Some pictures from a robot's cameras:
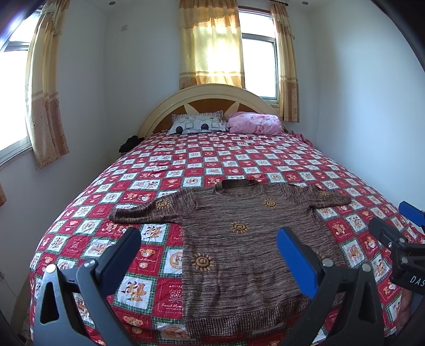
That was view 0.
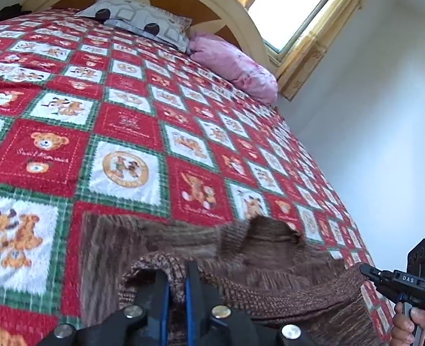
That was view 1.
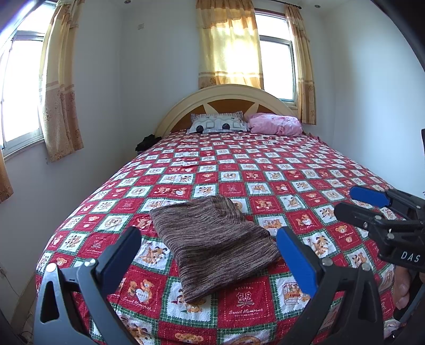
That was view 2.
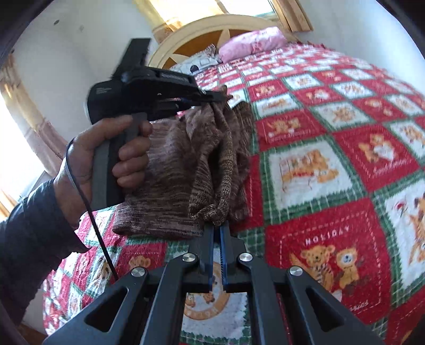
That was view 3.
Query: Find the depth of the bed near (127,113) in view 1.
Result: 29.0 cm
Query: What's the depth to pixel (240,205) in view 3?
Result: 13.7 cm
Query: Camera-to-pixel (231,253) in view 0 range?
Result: 33.4 cm
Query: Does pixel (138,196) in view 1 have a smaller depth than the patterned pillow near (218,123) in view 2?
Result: yes
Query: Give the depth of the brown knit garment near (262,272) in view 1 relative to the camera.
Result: 21.3 cm
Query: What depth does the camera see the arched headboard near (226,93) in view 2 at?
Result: 158.3 cm
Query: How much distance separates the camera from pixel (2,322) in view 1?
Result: 6.4 cm
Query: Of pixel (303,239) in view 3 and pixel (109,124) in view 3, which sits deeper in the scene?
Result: pixel (109,124) in view 3
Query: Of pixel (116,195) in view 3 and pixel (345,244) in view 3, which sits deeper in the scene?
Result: pixel (116,195) in view 3
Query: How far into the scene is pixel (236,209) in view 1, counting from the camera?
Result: 28.0 cm
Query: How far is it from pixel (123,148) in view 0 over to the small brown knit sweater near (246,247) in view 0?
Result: 168.8 cm
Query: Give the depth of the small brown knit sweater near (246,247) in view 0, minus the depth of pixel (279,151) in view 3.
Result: 17.3 cm
